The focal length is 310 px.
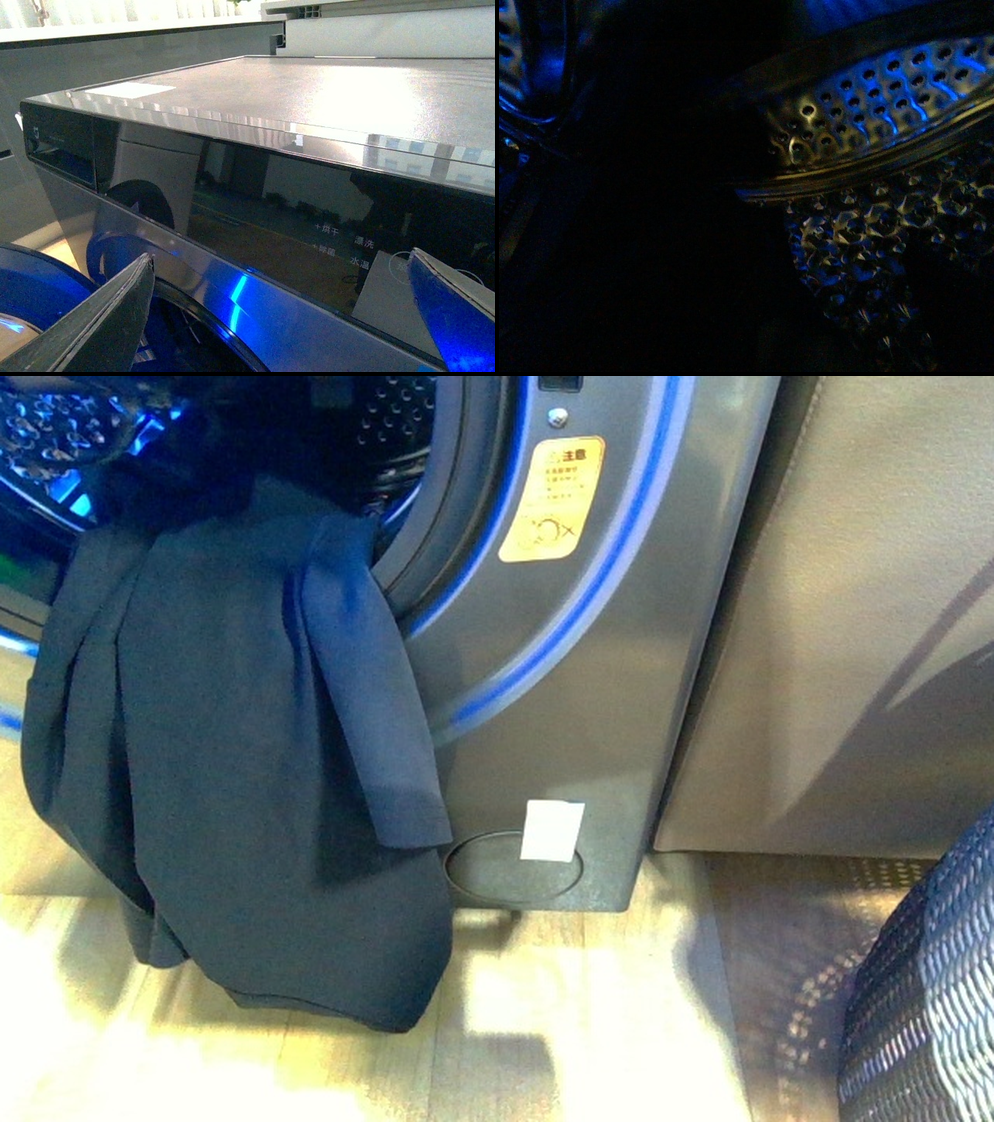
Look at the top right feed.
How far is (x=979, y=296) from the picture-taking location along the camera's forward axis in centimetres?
7.2

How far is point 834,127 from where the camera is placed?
32.7 centimetres

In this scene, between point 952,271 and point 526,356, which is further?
point 952,271

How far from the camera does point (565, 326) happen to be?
6.3 cm

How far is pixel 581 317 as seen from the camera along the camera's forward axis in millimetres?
67

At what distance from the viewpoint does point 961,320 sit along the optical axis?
0.076m

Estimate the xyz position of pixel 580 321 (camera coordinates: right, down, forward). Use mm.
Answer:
(-36, 28, 66)

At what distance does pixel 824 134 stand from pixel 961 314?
0.275m

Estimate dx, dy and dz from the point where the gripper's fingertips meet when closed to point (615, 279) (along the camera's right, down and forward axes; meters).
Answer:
(-0.044, 0.005, -0.022)

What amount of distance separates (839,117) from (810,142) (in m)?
0.040

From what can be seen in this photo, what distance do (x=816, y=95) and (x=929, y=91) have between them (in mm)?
104

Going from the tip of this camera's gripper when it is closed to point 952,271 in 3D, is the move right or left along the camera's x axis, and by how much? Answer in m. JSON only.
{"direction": "right", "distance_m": 0.044}

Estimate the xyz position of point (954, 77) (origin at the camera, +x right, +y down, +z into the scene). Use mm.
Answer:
(185, -100, 271)

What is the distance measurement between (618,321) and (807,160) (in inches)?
11.61

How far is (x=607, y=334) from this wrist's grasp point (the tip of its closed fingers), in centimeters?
5.4

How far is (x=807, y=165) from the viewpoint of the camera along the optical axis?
35.0 centimetres

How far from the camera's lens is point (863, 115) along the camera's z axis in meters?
0.315

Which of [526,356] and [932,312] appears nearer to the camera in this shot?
[526,356]

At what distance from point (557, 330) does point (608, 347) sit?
0.019m

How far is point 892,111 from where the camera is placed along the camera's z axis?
1.001 feet

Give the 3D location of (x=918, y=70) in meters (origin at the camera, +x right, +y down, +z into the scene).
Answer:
(0.156, -0.109, 0.277)

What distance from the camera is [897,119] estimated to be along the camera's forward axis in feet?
1.008

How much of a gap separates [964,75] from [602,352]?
0.328m
